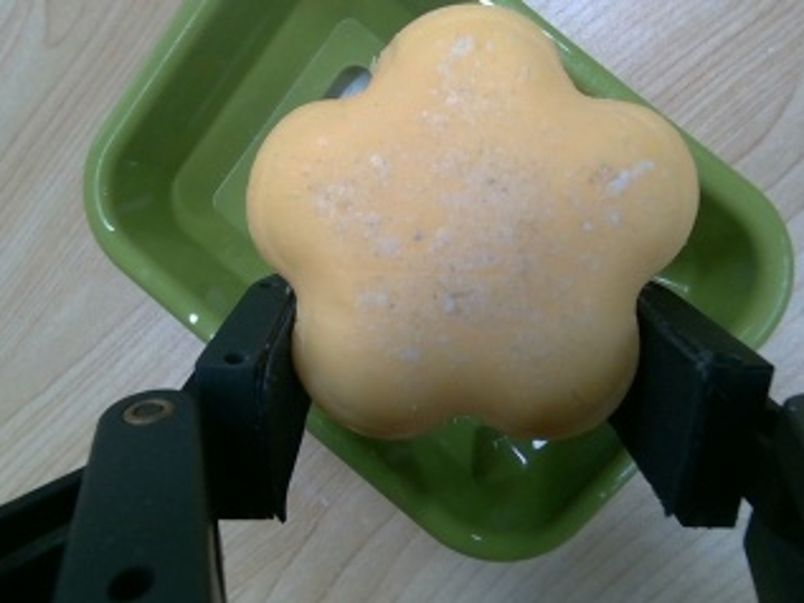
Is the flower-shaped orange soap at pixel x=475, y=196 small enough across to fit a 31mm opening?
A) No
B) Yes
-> A
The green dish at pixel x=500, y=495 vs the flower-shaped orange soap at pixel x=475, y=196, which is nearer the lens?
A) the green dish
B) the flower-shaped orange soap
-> B
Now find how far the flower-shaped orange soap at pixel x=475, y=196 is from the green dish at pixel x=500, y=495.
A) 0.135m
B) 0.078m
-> B
